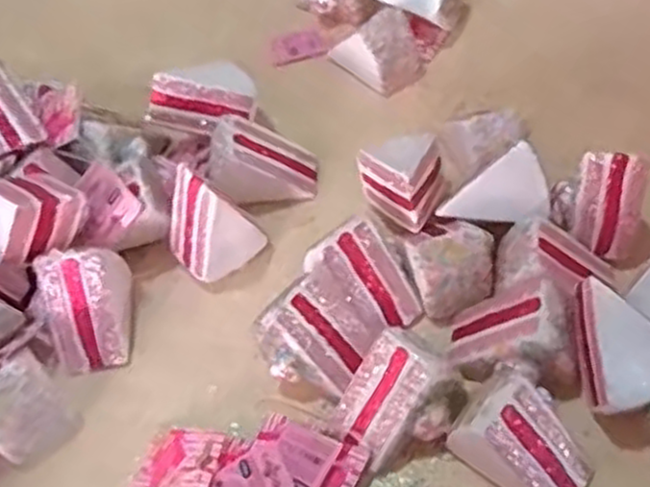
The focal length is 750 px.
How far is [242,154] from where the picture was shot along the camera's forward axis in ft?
2.105

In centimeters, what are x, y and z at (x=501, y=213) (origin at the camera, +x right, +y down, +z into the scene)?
(14.1, -2.3, 58.8)

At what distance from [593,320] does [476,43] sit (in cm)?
40.7

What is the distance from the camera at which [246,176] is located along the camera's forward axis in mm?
652

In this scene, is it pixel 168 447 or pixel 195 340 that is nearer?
pixel 168 447

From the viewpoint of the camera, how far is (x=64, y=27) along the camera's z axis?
1024 mm

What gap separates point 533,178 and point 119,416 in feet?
1.197

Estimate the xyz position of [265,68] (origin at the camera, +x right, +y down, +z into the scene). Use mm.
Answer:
(-62, -189, 840)

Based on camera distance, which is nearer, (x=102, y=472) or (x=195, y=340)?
(x=102, y=472)

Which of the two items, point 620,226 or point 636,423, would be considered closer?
point 636,423

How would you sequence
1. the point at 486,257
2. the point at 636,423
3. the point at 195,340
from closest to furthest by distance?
the point at 636,423
the point at 486,257
the point at 195,340

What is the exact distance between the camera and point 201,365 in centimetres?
59.8

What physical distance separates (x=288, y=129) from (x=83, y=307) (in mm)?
312

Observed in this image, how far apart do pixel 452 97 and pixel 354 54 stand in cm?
10.5

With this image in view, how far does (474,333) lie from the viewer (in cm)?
54.1

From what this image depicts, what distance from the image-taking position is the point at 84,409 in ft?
1.950

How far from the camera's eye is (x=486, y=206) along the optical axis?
23.17 inches

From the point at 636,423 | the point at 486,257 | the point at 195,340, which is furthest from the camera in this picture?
the point at 195,340

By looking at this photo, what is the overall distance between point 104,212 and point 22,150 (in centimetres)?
9.8

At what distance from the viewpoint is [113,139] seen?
678 millimetres

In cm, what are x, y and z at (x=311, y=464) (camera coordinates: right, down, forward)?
(-0.9, 14.9, 50.5)

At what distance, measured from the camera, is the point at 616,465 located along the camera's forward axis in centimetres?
49.0

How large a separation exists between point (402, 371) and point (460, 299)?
9.5cm
